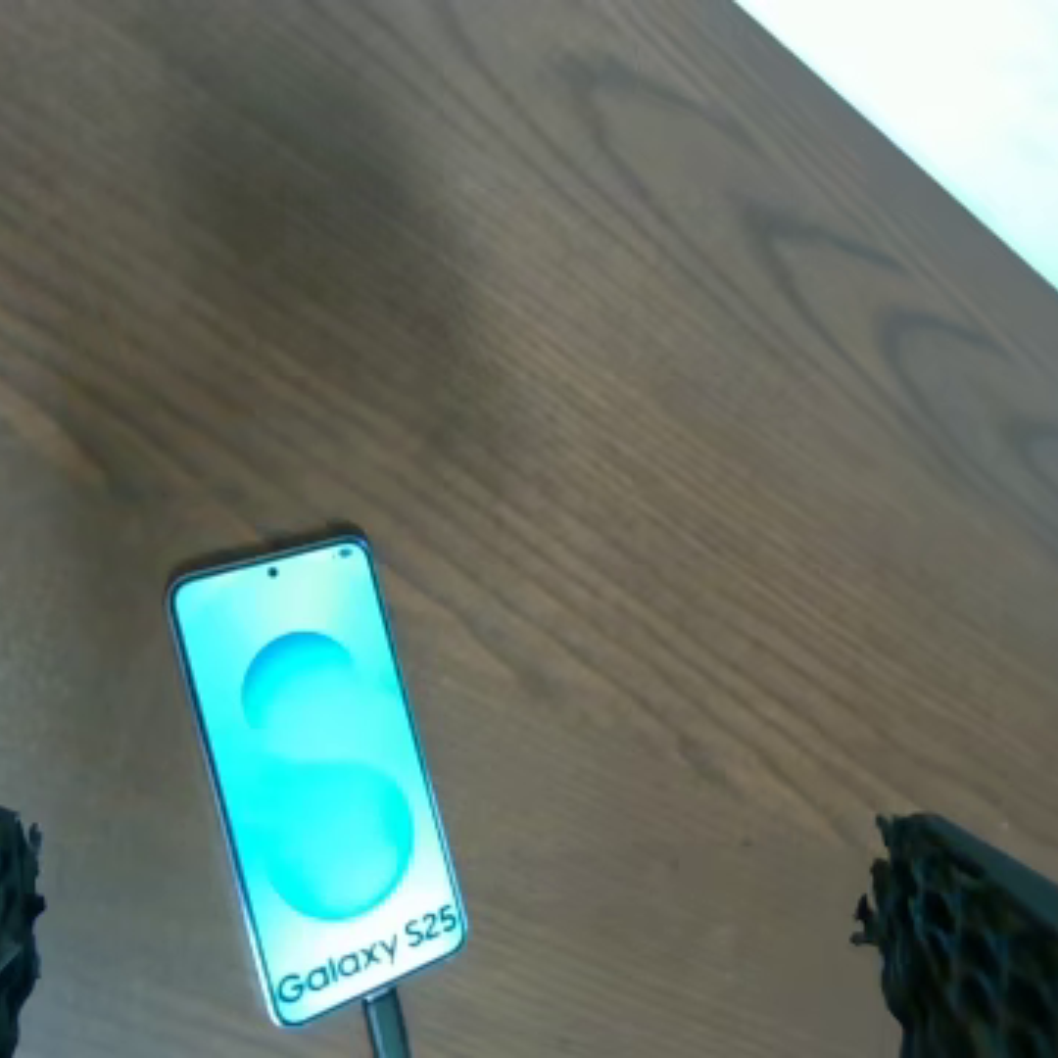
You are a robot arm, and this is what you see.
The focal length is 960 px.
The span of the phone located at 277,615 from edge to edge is 6.8 cm.
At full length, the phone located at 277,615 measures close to 14.5 cm.
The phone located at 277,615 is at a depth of 31.0 cm.
